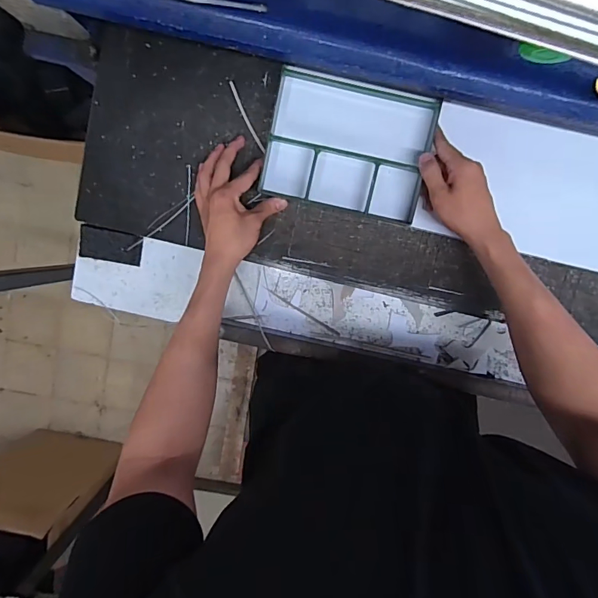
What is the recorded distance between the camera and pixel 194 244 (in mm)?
596

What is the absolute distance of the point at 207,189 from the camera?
55.5 centimetres

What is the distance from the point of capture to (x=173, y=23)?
1.422ft

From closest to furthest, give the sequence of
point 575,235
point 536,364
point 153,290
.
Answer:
point 536,364
point 153,290
point 575,235

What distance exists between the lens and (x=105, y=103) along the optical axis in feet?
1.906

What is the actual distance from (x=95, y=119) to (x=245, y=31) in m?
0.275

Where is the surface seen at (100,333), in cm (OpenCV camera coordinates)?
(-74.7, 12.7, 163.7)

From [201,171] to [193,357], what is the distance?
248 millimetres

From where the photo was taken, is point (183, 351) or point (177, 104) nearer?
point (183, 351)

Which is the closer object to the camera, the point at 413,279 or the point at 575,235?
the point at 413,279

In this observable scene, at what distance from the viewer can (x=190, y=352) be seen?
48.2 centimetres

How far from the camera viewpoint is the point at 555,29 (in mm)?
213

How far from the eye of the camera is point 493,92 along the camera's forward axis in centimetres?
42.9

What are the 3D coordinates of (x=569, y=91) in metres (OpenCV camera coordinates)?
(0.270, -0.207, 0.411)

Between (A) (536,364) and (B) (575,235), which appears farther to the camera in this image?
(B) (575,235)

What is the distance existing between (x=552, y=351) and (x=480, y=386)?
0.626 feet

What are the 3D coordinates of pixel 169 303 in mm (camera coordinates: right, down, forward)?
(-194, 6, 646)

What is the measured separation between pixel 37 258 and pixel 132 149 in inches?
50.80

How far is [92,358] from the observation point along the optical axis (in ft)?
5.397

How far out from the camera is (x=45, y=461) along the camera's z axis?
151.5 cm

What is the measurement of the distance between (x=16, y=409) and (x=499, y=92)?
1.960 m

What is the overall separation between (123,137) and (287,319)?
13.26 inches

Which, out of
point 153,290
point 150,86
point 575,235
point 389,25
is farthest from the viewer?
point 575,235
